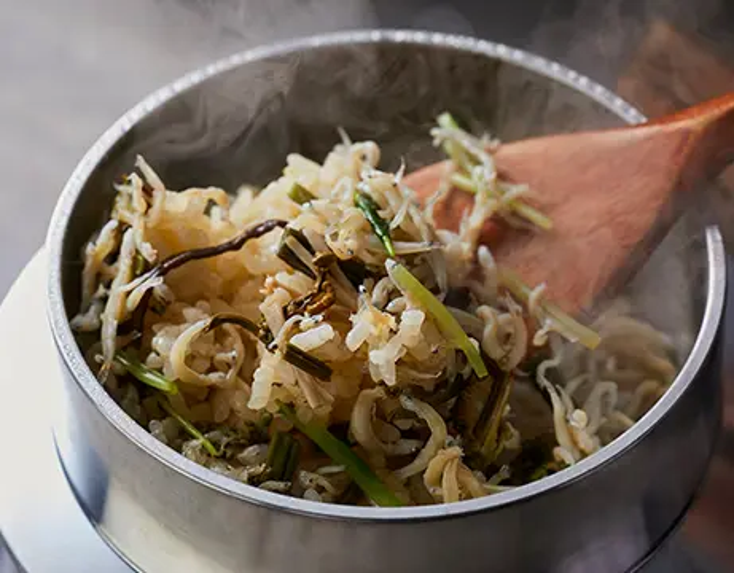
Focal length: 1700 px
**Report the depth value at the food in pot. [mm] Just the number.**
375

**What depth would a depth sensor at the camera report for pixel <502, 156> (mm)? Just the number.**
447

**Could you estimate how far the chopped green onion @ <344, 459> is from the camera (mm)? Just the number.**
380

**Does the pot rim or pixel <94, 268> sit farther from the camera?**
pixel <94, 268>

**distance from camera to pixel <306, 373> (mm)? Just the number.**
377

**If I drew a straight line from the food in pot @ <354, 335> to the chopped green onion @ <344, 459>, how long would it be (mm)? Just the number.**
29

